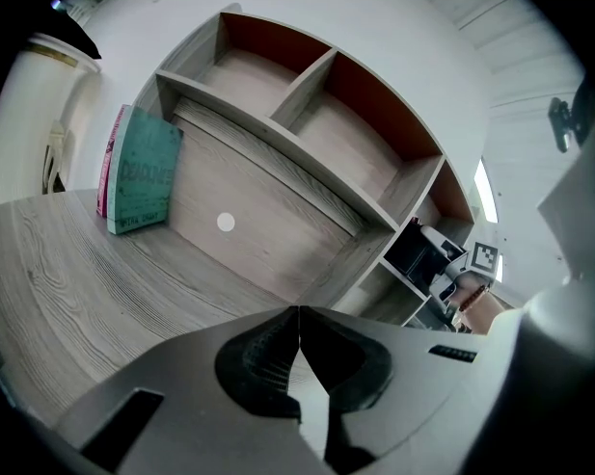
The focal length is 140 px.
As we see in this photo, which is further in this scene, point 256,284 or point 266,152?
point 256,284

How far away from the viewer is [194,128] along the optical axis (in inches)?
10.81

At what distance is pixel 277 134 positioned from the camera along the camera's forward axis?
0.203m

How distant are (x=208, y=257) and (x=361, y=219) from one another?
420 mm

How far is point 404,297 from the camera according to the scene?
374 mm

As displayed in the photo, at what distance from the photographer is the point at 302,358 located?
0.266 meters

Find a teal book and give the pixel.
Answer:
[146, 176]

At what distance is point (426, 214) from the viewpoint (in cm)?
38.2

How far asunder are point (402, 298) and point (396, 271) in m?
0.193

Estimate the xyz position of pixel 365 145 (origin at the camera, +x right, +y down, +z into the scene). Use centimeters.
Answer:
(17.5, -23.8, 31.7)

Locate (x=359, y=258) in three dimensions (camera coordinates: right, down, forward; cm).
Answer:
(13.5, 4.7, 30.4)

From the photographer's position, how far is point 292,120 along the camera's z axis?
28.4 cm

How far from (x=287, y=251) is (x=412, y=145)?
41.3 cm

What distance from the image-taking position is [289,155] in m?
0.278

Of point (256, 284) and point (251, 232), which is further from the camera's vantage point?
point (256, 284)

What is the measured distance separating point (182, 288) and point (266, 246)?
21.6cm

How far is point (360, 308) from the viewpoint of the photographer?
45.6 centimetres

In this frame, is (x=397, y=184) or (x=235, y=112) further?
(x=397, y=184)
